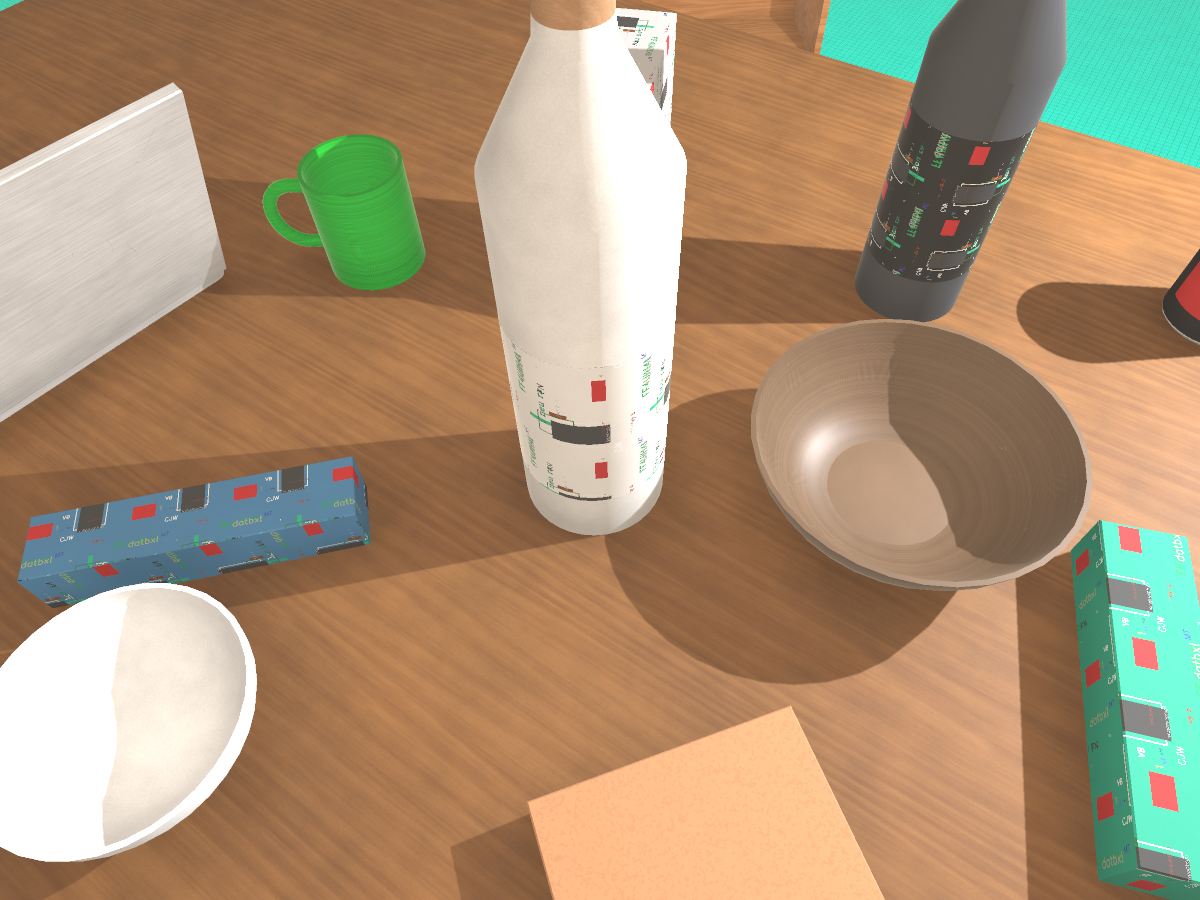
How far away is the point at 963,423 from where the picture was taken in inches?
20.44

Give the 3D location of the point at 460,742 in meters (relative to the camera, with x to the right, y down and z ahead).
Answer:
(-0.074, 0.155, 0.427)

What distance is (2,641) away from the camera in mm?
465

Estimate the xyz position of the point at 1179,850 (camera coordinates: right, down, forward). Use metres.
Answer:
(0.256, 0.177, 0.356)

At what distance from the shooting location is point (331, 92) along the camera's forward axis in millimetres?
794

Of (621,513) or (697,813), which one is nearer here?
(697,813)

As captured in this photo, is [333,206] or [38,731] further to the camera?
[333,206]

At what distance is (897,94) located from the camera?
77.1cm

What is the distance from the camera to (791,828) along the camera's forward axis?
37.6 centimetres

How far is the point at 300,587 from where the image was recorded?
481mm

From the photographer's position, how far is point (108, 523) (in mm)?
468

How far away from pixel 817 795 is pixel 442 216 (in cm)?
52.3

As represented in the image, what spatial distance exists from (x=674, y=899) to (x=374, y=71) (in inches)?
30.83

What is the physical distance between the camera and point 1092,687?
42.5 centimetres

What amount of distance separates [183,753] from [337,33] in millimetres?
747

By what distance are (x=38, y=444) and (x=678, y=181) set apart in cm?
48.1

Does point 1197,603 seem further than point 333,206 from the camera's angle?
No
